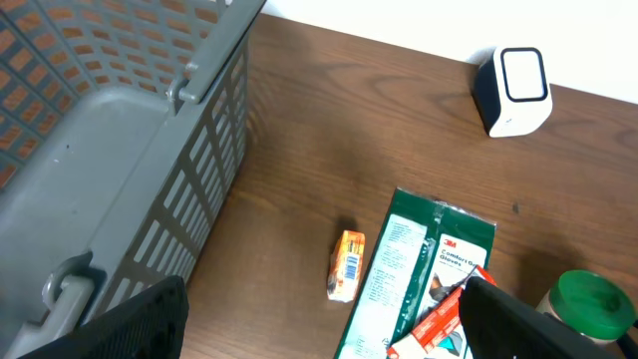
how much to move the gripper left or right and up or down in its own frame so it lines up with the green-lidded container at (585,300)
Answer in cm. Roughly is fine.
27 centimeters to the right; 18 centimeters down
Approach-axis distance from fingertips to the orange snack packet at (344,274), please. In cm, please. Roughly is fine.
20 centimeters
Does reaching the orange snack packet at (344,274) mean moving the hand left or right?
Right
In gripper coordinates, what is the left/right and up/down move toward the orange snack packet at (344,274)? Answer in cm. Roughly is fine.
3 centimeters to the right; 18 centimeters down
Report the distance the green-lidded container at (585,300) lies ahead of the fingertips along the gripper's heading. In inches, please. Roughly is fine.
7 inches
